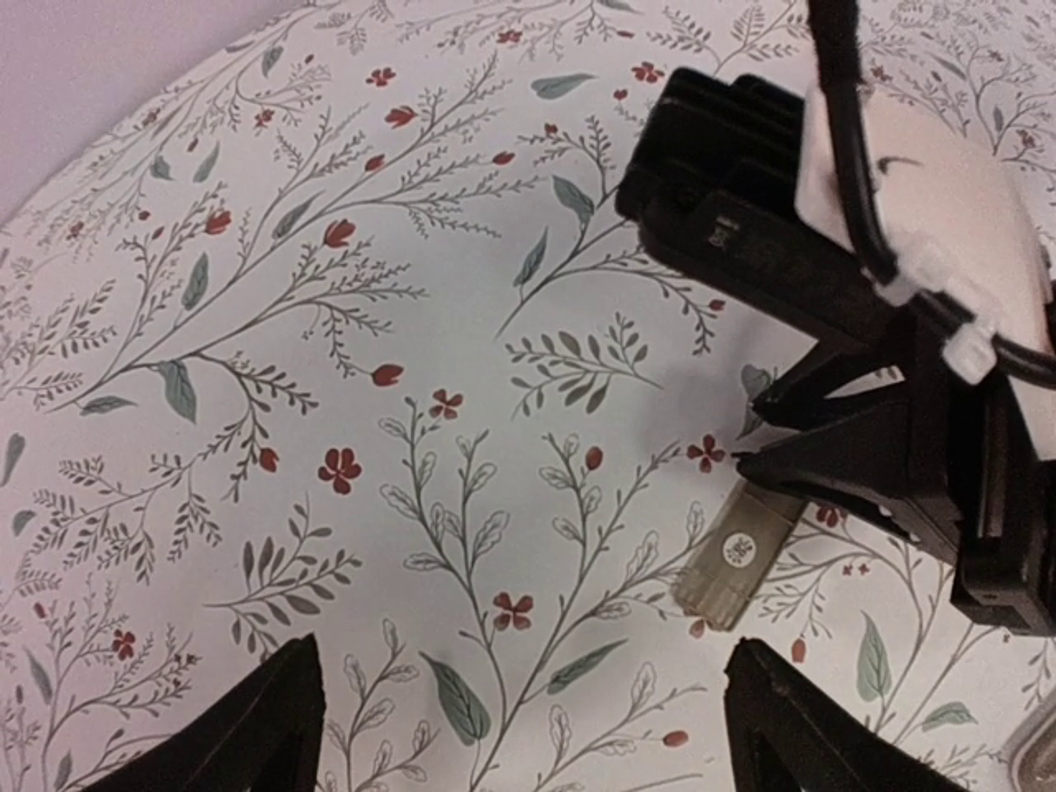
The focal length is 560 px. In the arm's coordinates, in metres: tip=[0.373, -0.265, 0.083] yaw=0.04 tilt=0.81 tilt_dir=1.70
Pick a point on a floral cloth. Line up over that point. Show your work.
Floral cloth: pixel (353, 375)
Spot straight below the gripper: (549, 638)
Error right in the image: about -0.073 m
Error up in the image: about 0.093 m
Image right, in the arm's axes = (cos(yaw), sin(yaw)) = (cos(0.04), sin(0.04)) = (0.999, 0.040)
Image up, in the arm's axes = (-sin(yaw), cos(yaw)) = (-0.040, 0.999)
Move = error right * image right + error up * image up = -0.073 * (0.999, 0.040) + 0.093 * (-0.040, 0.999) = (-0.077, 0.090) m
Target = tip + move = (0.373, -0.265) + (-0.077, 0.090) = (0.296, -0.175) m
Length of the move = sqrt((-0.077)^2 + 0.090^2) = 0.118 m
Lined up already (within 0.02 m)? 0.118 >= 0.02, so no
